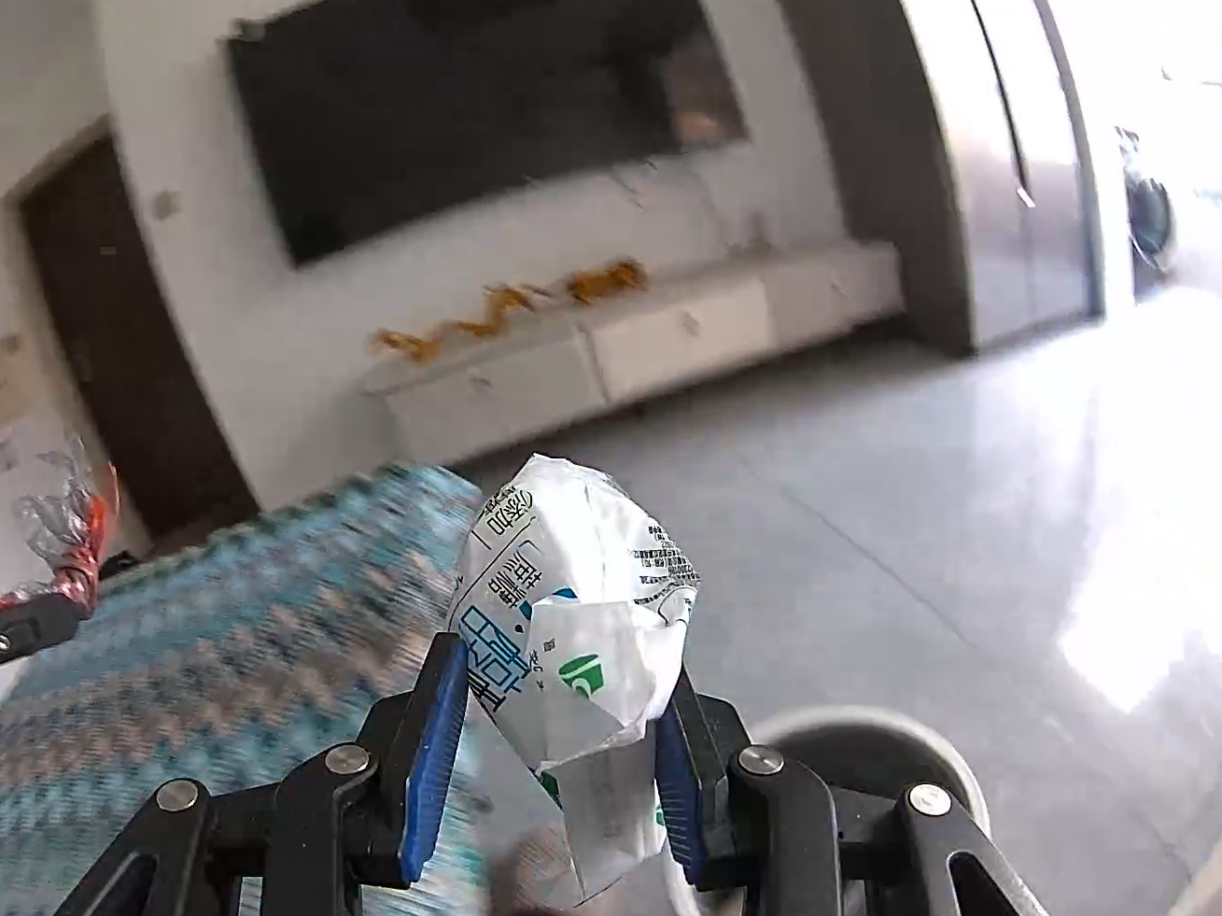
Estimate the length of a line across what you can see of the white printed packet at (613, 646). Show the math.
Real size ≈ 4.6 cm
Endpoints: (489, 714), (691, 605)
Size in the image = √((691 − 489)² + (714 − 605)²) = 230 px
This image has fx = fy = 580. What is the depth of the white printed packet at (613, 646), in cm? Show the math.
Distance from the camera = focal length × real size / size in the image = 580 × 4.6 / 230 = 11.6 cm
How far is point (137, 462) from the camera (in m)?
2.271
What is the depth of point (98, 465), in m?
2.136
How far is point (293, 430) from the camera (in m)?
1.783
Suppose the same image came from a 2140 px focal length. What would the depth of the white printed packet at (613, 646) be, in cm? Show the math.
Distance from the camera = focal length × real size / size in the image = 2140 × 4.6 / 230 = 42.8 cm
